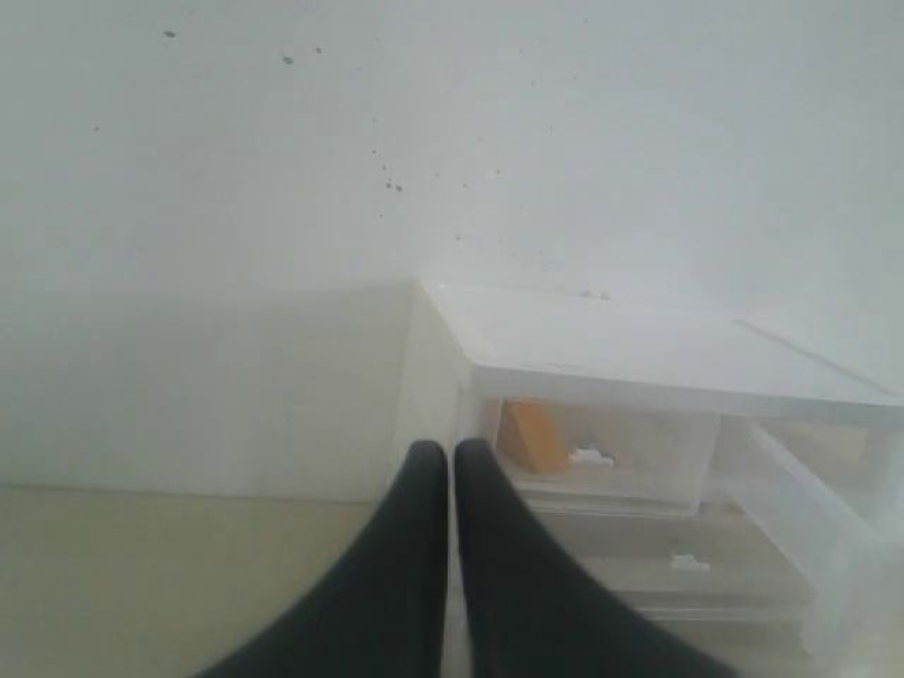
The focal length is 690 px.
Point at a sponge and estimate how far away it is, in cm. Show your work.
Position in the image: (531, 435)
Edge pixels: (497, 437), (561, 437)
Size in pixels = 561 - 497 = 64 px
Physical size ≈ 4.5 cm
Distance from the camera = focal length * physical size / size in pixels = 690 * 4.5 / 64 = 48.5 cm
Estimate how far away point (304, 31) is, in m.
0.59
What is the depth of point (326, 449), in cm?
69.5
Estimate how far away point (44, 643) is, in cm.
47.2
